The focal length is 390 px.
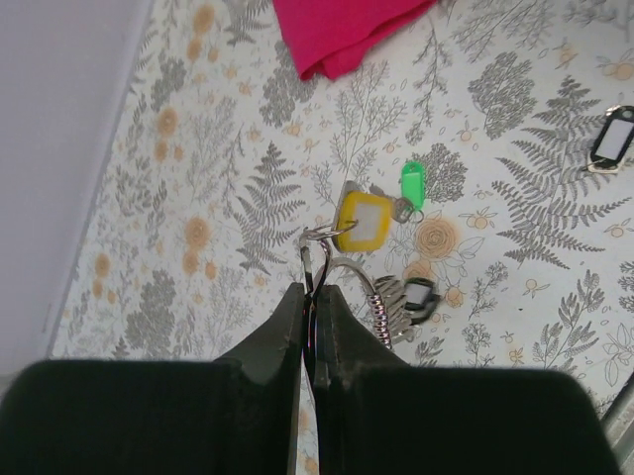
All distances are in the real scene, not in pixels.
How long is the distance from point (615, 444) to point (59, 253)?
0.778 meters

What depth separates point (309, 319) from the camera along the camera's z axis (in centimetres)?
11.2

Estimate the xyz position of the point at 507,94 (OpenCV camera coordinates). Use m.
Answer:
(0.165, -0.130, 0.335)

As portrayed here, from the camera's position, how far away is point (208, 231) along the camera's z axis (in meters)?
0.506

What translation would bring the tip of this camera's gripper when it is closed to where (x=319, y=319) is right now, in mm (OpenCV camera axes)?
(4, 2, -47)

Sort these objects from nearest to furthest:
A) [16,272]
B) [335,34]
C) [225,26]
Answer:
[335,34]
[225,26]
[16,272]

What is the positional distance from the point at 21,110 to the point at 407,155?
0.523 m

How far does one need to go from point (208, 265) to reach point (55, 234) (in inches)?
12.77

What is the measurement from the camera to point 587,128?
0.307 metres

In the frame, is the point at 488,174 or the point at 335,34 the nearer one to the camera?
the point at 488,174

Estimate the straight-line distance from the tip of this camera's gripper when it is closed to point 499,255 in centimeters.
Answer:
24.9

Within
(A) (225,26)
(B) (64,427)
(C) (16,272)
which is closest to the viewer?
(B) (64,427)

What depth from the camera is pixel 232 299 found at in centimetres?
48.5

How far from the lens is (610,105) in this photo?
300 millimetres

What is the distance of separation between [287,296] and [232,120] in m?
0.416

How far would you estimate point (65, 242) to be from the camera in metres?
0.656

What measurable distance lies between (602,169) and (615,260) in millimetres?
72

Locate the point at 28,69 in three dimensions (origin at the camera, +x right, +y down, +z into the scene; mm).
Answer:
(-387, -231, 507)

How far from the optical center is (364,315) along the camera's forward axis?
0.399m

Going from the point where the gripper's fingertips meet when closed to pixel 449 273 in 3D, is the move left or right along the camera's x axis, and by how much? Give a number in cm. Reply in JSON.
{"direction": "right", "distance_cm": 12.5}

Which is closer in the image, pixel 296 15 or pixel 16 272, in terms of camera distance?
pixel 296 15

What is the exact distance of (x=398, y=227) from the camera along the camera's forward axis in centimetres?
38.2

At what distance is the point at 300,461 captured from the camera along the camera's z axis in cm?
43.5

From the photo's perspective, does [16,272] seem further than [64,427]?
Yes

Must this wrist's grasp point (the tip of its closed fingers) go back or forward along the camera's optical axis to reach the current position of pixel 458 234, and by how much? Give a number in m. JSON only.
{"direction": "forward", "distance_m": 0.206}

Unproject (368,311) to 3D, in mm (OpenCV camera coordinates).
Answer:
(50, 71, 397)

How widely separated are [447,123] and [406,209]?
0.290ft
